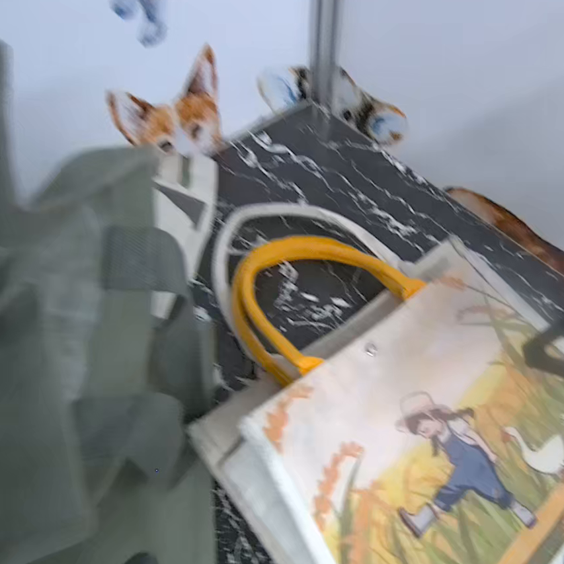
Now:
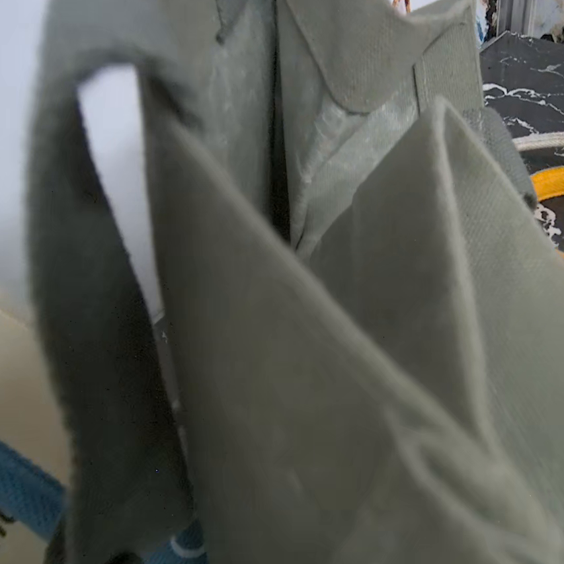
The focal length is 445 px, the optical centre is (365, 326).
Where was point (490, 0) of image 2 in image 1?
[300, 72]
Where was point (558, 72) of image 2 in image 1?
[337, 150]
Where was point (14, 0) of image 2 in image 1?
out of view
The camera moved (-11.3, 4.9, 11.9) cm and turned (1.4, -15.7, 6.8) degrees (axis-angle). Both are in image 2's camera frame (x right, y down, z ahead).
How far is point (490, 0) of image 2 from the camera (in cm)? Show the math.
Same point in image 1: (300, 72)
Lens distortion: small, but non-square pixels can throw off triangulation
Depth ≈ 56.5 cm
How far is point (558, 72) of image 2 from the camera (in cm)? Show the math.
Same point in image 1: (337, 150)
Lens distortion: small, but non-square pixels can throw off triangulation
Depth ≈ 50.8 cm
